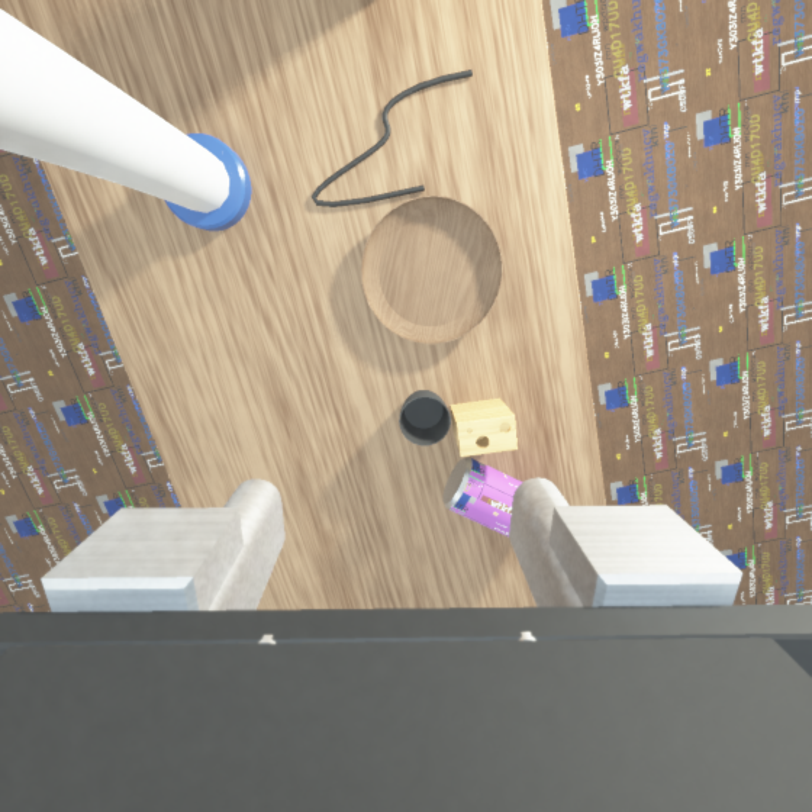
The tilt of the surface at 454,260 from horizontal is 0°.
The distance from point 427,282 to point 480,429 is 6.9 in.
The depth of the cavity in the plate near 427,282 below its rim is 0.6 in.
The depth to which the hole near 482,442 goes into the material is 1.1 in.
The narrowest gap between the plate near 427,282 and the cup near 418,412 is 2.1 in.
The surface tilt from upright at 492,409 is 0°.
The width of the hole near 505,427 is 0.5 in.
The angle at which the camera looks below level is 75°.
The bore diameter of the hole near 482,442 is 0.6 in.
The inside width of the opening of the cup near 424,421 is 2.1 in.
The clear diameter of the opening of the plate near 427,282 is 5.9 in.
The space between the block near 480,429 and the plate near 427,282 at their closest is 3.1 in.
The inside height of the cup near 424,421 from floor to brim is 1.9 in.
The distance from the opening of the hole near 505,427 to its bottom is 0.2 in.
